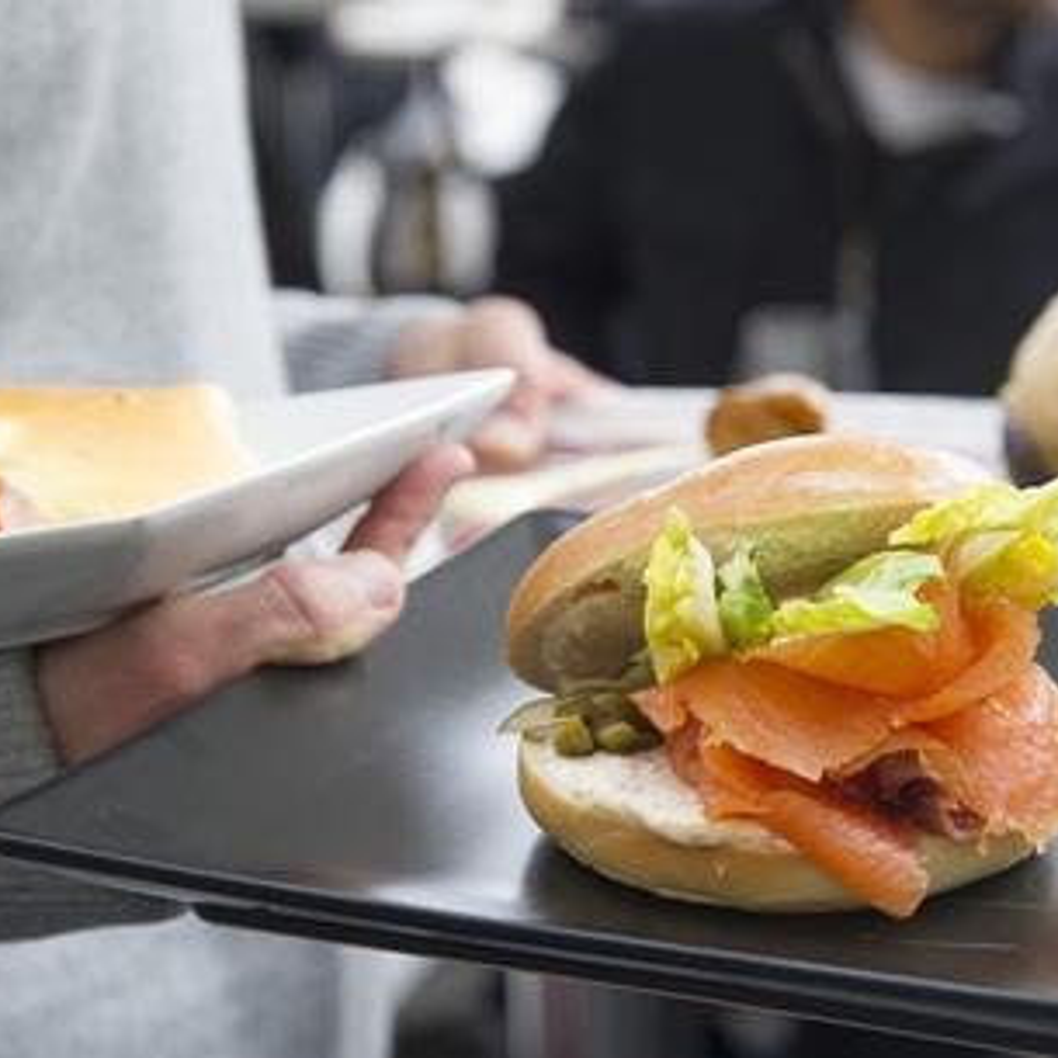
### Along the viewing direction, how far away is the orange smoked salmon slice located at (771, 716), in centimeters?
83.4 cm

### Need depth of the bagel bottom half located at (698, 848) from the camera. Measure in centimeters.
82.8 cm

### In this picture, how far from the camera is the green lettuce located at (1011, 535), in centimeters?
84.3 cm

